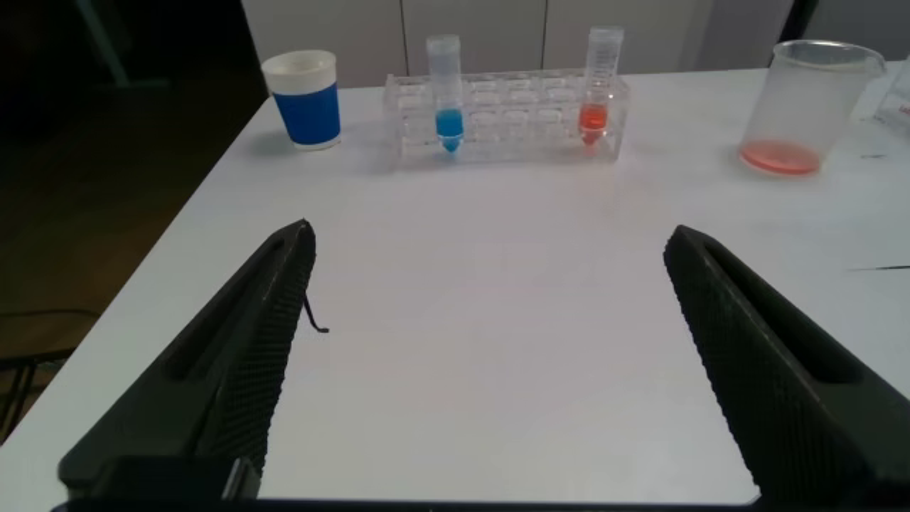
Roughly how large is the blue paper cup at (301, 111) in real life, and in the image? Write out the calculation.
Physical size ≈ 10.6 cm
Edge pixels: (297, 52), (305, 148)
Size in pixels = √((305 - 297)² + (148 - 52)²) = 96 px
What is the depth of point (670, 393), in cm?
27.4
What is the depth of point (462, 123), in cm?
45.9
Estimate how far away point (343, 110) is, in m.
0.607
